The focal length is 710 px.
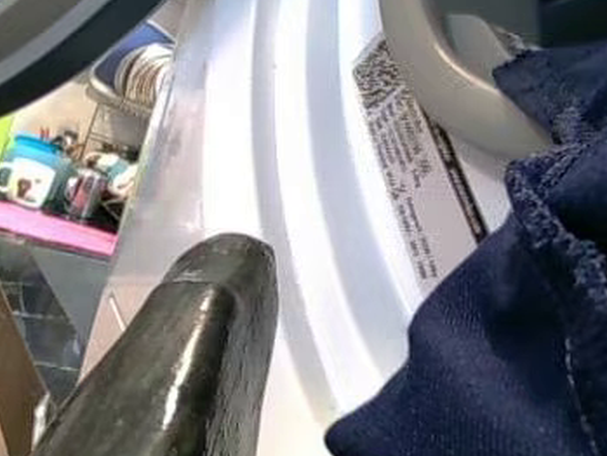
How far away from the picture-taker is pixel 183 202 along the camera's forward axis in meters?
0.230

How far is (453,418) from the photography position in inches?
2.97

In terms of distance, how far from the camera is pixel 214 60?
236mm

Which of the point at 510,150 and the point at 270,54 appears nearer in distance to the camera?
the point at 510,150

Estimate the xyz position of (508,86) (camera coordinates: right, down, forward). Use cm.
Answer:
(4.6, -3.2, 15.4)

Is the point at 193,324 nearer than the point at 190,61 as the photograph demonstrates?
Yes

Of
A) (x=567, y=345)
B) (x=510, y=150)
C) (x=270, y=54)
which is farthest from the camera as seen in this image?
(x=270, y=54)

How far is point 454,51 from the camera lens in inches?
6.84

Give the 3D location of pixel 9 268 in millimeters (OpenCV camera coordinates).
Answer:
(-304, 43, 736)

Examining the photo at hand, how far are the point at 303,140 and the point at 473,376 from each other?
0.447ft

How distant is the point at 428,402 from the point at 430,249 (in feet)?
0.314

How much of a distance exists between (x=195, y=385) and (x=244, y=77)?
0.171m

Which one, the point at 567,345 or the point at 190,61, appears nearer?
the point at 567,345

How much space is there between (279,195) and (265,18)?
0.067 metres

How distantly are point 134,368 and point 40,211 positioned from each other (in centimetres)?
86.6

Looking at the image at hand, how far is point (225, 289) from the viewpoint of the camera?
0.079 metres

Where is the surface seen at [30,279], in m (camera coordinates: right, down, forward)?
(-0.281, 0.053, 0.733)

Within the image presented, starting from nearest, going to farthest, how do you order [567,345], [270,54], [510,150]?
[567,345], [510,150], [270,54]

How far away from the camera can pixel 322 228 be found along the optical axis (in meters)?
0.188

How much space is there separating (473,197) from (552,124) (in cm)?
3.0

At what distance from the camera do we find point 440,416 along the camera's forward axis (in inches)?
3.03

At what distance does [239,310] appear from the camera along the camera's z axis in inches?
3.10

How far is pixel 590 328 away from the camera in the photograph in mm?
66
